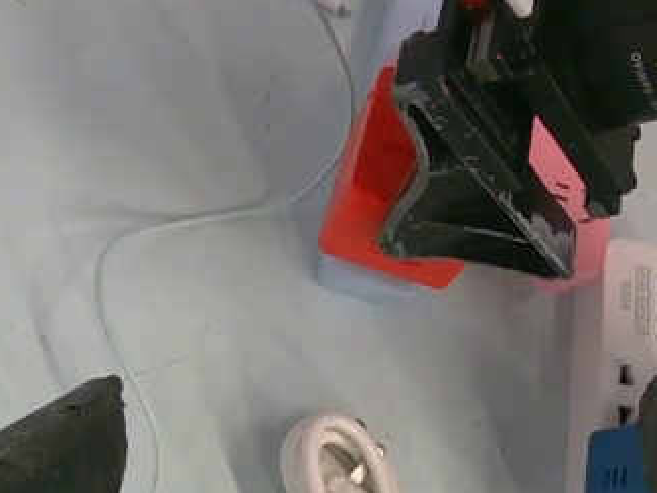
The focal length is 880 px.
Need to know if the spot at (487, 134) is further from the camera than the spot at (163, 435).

nope

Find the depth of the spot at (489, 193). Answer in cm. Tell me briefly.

About 27.9 centimetres.

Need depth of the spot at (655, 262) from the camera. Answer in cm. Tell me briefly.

The spot at (655, 262) sits about 42.2 centimetres away.

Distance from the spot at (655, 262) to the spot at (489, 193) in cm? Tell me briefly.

Straight line: 18.2 centimetres.

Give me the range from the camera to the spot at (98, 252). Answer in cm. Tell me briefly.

Depth: 38.9 centimetres.

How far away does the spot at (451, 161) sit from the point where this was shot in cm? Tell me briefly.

It's 25.9 centimetres away.

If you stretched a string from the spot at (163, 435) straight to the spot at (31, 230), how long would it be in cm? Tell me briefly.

10.5 centimetres or so.

